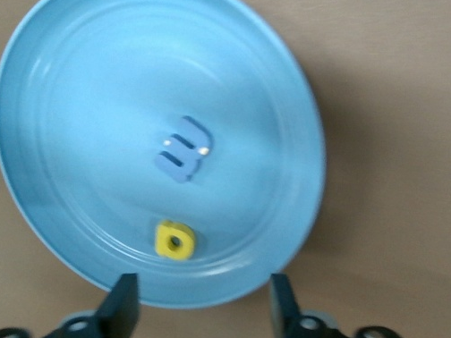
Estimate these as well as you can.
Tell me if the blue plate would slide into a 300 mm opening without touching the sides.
Yes
